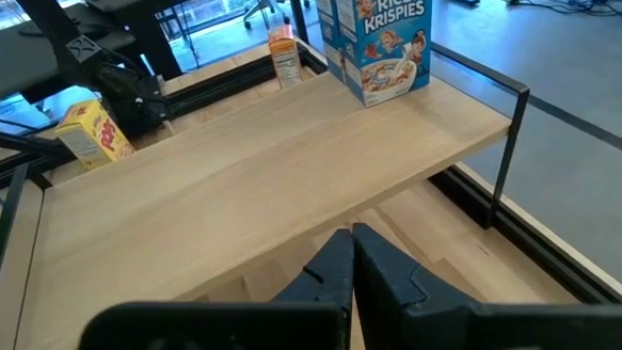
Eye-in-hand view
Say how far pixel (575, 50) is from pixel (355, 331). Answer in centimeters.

The distance is about 266.0 centimeters.

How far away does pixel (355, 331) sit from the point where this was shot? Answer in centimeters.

Roughly 33.5 centimeters from the viewpoint.

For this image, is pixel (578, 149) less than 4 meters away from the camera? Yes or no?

Yes

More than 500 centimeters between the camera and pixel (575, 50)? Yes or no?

No

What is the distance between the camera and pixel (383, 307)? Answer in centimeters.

6.9 centimeters, roughly.

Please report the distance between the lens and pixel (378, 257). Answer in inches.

Approximately 3.1 inches.

